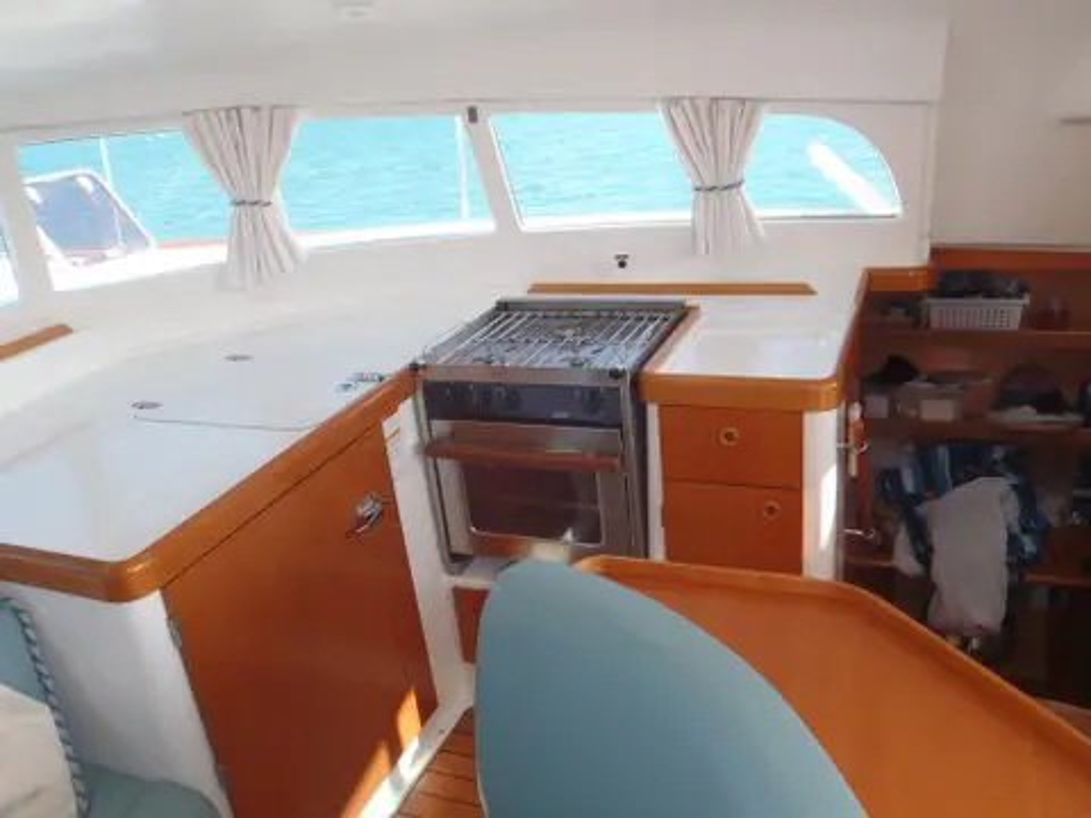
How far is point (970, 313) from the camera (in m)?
2.433
